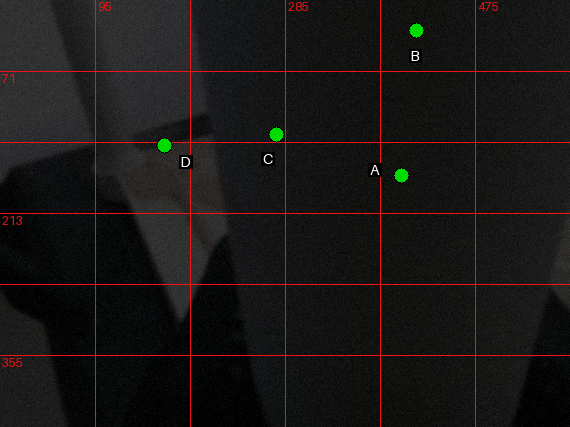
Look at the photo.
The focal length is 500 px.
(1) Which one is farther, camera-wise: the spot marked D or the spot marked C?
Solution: The spot marked D
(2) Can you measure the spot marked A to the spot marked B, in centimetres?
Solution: 1.4 cm
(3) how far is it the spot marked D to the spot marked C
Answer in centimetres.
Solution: 53.1 cm
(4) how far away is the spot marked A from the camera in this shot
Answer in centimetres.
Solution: 4.9 cm
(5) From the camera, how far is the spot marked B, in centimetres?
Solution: 4.4 cm
